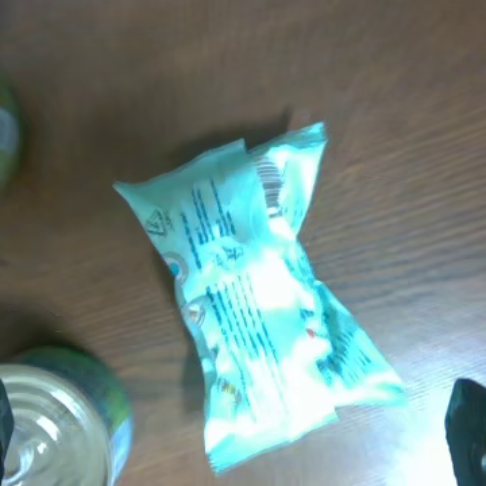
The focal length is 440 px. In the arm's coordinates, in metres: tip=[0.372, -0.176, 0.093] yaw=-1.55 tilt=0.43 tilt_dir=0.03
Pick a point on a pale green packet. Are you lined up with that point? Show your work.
Pale green packet: at (293, 362)
Where the gripper would land: (232, 335)
Offset right in the image ~ 0.023 m
Offset up in the image ~ -0.010 m
Image right, in the arm's axes = (cos(yaw), sin(yaw)) = (cos(-1.55), sin(-1.55)) = (0.021, -1.000)
Image up, in the arm's axes = (-sin(yaw), cos(yaw)) = (1.000, 0.021)
Move = offset right * image right + offset up * image up = 0.023 * (0.021, -1.000) + (-0.010) * (1.000, 0.021) = (-0.010, -0.023) m
New position = tip + move = (0.372, -0.176) + (-0.010, -0.023) = (0.362, -0.199) m
Length of the move = sqrt((-0.010)**2 + (-0.023)**2) = 0.025 m
Lined up (within 0.02 m)? 0.025 >= 0.02, so no
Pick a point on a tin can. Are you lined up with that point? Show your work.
Tin can: at (68, 450)
Where the gripper would land: (232, 335)
Offset right in the image ~ -0.063 m
Offset up in the image ~ -0.045 m
Image right, in the arm's axes = (cos(yaw), sin(yaw)) = (cos(-1.55), sin(-1.55)) = (0.021, -1.000)
Image up, in the arm's axes = (-sin(yaw), cos(yaw)) = (1.000, 0.021)
Move = offset right * image right + offset up * image up = -0.063 * (0.021, -1.000) + (-0.045) * (1.000, 0.021) = (-0.046, 0.062) m
New position = tip + move = (0.372, -0.176) + (-0.046, 0.062) = (0.326, -0.114) m
Length of the move = sqrt((-0.046)**2 + 0.062**2) = 0.077 m
Lined up (within 0.02 m)? 0.077 >= 0.02, so no
